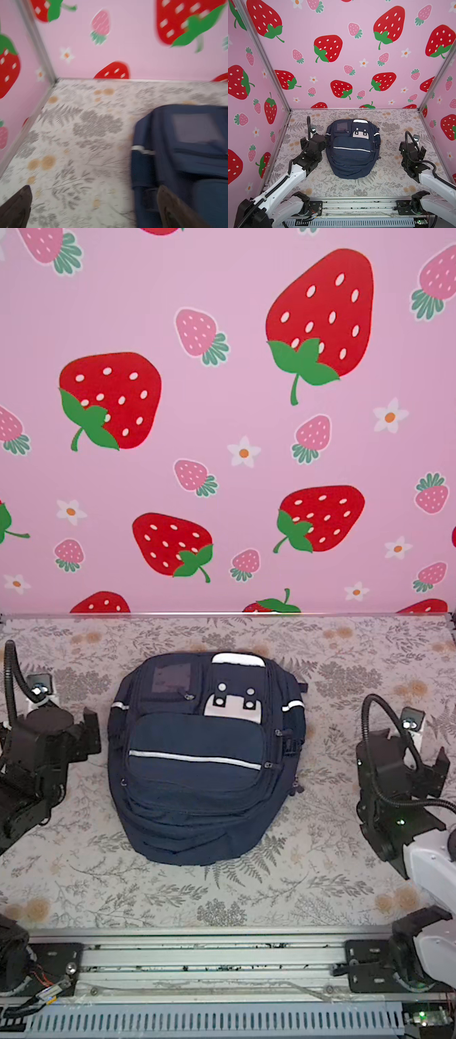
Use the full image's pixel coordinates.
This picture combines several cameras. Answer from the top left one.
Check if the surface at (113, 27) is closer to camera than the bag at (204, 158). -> no
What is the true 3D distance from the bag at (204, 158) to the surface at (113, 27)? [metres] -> 0.420 m
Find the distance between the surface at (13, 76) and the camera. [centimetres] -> 37.8 cm
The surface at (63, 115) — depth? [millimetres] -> 411 mm
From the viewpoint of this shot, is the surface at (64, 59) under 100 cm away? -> yes
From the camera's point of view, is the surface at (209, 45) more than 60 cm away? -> no
